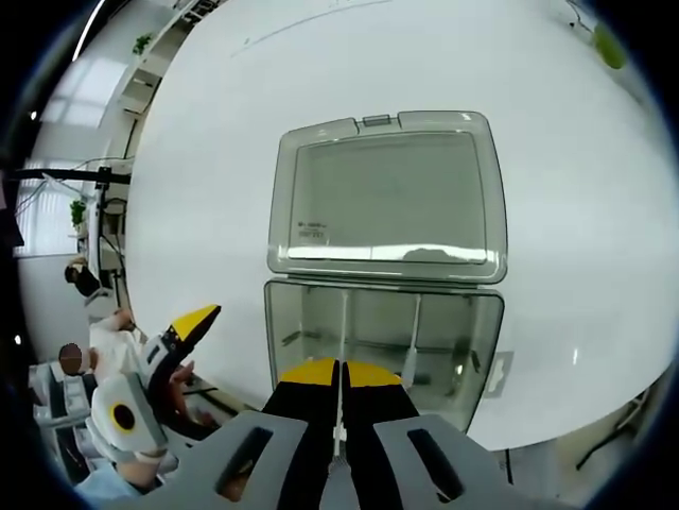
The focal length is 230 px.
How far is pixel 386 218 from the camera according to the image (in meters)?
0.144

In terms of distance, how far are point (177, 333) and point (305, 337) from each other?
120mm

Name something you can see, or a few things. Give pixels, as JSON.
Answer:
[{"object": "clear divider", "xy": [343, 319]}]

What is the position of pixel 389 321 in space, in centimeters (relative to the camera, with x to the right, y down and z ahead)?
(3.9, 4.9, 17.1)

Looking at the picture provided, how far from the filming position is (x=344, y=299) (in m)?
0.184

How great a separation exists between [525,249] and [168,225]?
46.8 cm

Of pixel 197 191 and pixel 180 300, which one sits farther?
pixel 180 300

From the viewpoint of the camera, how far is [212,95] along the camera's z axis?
253 millimetres

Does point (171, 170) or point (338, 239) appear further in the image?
point (171, 170)

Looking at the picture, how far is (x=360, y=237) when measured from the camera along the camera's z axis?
0.150 meters

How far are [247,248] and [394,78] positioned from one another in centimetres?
22.7

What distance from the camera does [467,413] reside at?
0.113 metres

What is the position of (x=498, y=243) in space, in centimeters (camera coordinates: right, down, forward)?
(9.4, -1.0, 11.0)

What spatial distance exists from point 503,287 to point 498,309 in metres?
0.050

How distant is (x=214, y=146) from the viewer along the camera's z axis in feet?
0.800

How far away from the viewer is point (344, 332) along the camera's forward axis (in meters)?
0.186

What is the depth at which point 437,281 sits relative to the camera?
12.1 cm
